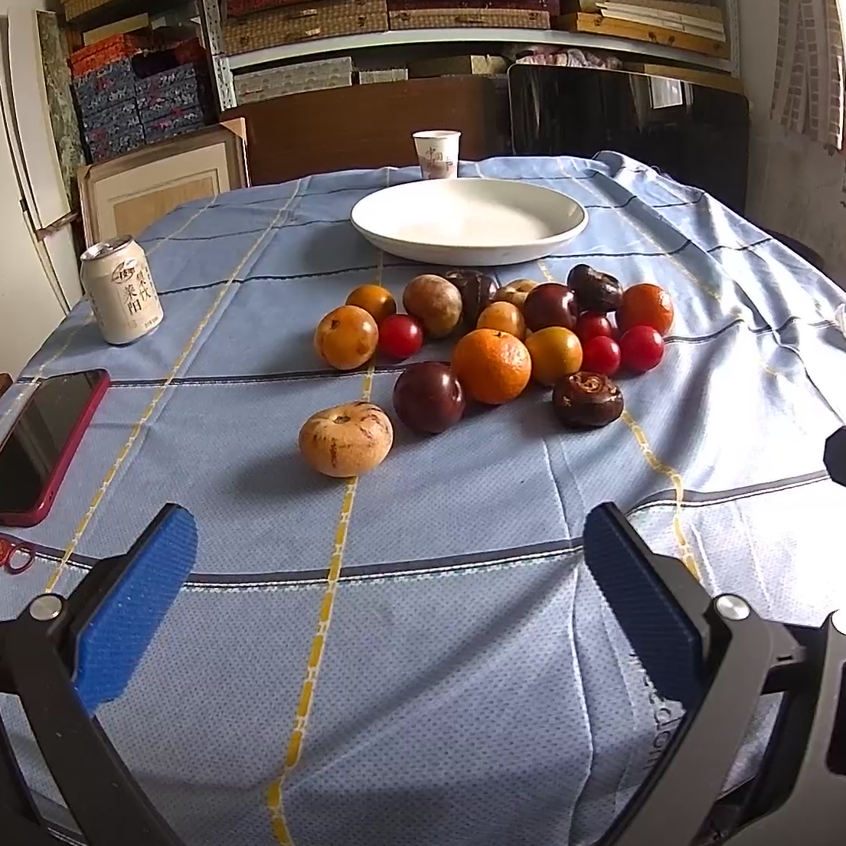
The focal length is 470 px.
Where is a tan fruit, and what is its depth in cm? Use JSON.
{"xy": [342, 441], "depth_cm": 22.0}
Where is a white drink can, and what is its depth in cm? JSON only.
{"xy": [117, 279], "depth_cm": 35.1}
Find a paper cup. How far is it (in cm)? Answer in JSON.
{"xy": [440, 144], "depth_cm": 63.4}
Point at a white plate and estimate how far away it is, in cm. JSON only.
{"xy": [470, 220], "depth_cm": 52.6}
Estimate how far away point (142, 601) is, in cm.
7.8
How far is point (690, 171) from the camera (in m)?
1.283
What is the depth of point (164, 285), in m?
0.477
